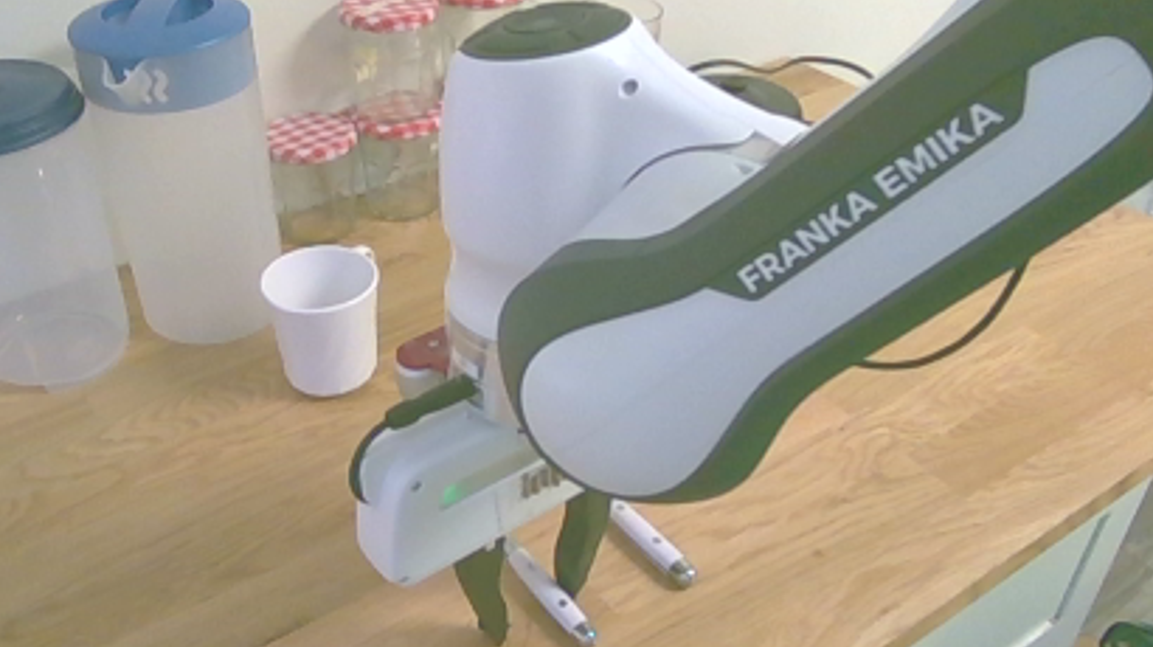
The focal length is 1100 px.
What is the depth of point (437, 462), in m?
0.492
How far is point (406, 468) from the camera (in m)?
0.485
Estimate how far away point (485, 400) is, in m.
0.496
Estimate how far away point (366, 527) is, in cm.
51.4
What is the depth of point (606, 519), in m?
0.614
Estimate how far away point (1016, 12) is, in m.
0.264
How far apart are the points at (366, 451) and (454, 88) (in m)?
0.161
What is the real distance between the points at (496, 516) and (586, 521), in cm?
8.6
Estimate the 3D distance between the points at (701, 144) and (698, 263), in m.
0.104
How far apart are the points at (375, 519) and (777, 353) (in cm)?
24.0
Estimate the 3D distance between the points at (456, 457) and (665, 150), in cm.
16.9
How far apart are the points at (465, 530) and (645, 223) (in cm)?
21.9
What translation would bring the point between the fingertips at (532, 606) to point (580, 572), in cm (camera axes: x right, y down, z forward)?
2.8, -2.0, 0.0
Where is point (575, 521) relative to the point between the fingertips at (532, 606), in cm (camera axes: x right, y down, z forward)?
2.3, -5.1, -1.7
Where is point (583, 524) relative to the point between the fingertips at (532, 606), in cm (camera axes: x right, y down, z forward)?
2.7, -5.1, -2.3
